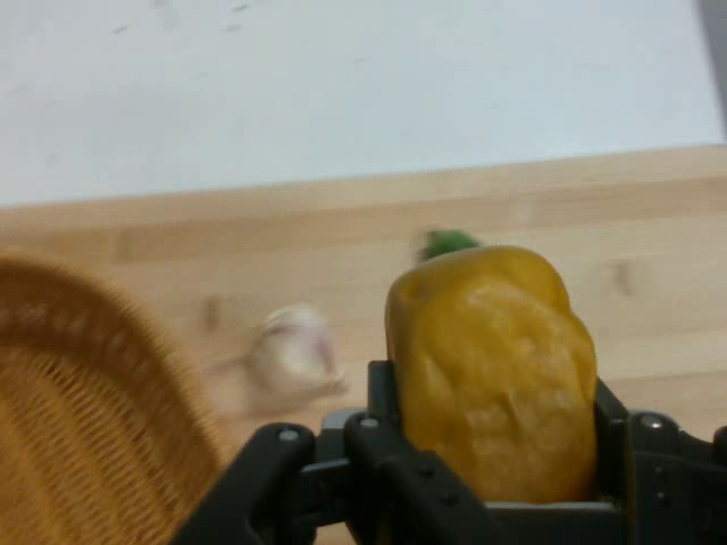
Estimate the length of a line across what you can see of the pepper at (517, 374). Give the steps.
Real size ≈ 4.3 cm
Endpoints: (397, 374), (596, 374)
Apparent size = 596 − 397 = 199 px
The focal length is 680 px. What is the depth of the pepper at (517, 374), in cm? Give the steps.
Distance = focal length × real size ÷ apparent size = 680 × 4.3 ÷ 199 = 14.7 cm
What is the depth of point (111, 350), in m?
0.367
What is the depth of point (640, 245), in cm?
41.9
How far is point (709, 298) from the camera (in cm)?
41.1
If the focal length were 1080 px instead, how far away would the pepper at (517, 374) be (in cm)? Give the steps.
Distance = focal length × real size ÷ apparent size = 1080 × 4.3 ÷ 199 = 23.3 cm
